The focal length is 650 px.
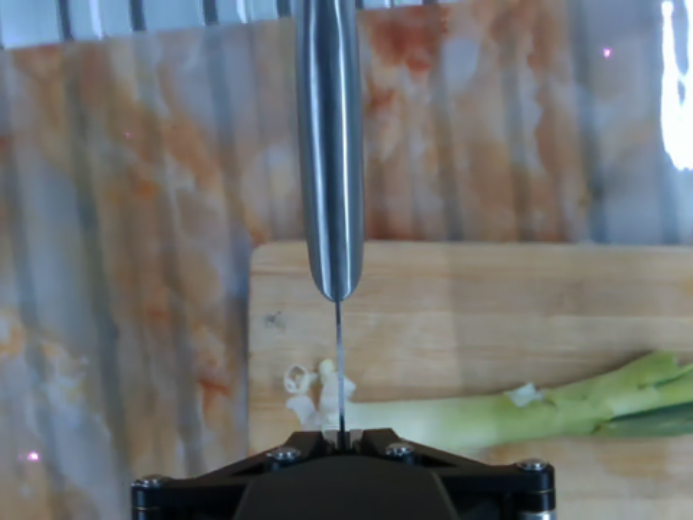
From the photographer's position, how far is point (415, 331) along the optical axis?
0.353 m

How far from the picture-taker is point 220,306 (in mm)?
369

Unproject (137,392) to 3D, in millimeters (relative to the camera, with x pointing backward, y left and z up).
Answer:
(-370, 118, -75)

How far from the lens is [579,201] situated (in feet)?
1.211

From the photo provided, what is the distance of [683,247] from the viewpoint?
1.191 feet

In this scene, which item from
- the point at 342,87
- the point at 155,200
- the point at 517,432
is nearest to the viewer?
the point at 342,87

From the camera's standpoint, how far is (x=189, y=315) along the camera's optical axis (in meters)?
0.369

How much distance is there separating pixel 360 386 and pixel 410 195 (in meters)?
0.110

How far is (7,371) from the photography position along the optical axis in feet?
1.210

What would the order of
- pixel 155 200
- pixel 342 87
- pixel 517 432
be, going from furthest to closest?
pixel 155 200
pixel 517 432
pixel 342 87

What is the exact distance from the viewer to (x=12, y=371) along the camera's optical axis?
14.52 inches

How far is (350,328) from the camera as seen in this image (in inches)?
13.88

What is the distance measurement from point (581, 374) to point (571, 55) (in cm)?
17.7

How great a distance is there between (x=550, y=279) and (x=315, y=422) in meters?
0.150

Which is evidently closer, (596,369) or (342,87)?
(342,87)

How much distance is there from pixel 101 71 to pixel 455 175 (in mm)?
205

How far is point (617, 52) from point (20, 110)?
333mm

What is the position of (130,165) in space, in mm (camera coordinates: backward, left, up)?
(-366, 120, 53)

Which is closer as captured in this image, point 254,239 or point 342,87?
point 342,87

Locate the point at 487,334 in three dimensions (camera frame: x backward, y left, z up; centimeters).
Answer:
(-35.5, -7.7, -4.1)

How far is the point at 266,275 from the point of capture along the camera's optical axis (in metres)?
0.353

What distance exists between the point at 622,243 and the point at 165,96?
27.0 cm

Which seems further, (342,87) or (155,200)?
(155,200)
